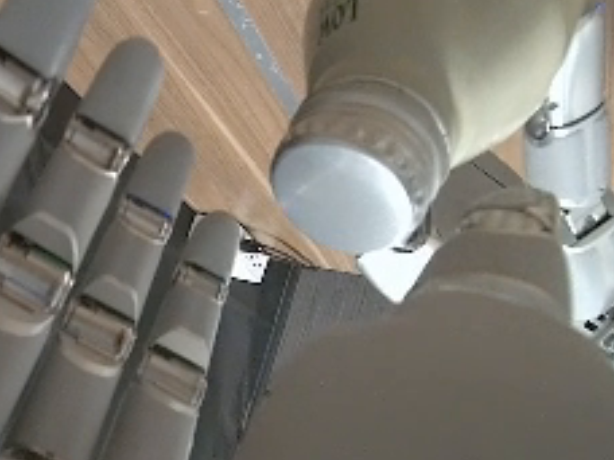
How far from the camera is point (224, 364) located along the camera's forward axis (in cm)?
102.7

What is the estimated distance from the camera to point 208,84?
0.637 meters

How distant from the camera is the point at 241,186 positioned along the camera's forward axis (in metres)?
0.840

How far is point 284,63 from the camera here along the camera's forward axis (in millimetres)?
577

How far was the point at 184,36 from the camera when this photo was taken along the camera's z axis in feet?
1.885
